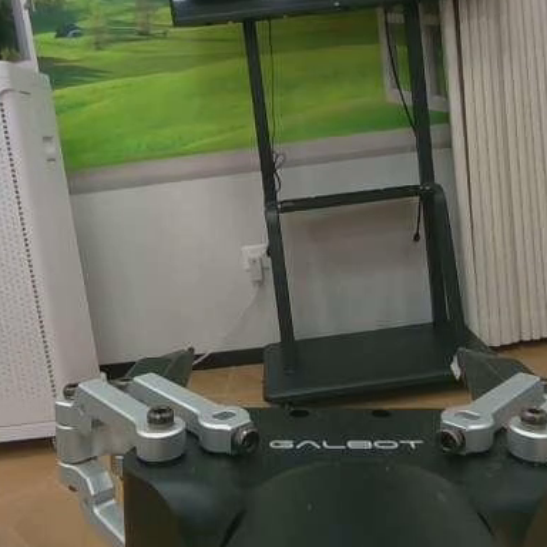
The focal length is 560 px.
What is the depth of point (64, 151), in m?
1.943
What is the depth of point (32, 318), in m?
1.490
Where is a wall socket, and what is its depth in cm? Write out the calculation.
Location: (254, 255)
Opposite edges: (253, 246), (256, 283)
Span in pixels = √((256 − 253)² + (283 − 246)²) = 37 px
Actual span ≈ 13.2 cm
Depth = focal length × actual span ÷ span in pixels = 560 × 13.2 ÷ 37 = 199.8 cm
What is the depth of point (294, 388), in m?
1.601
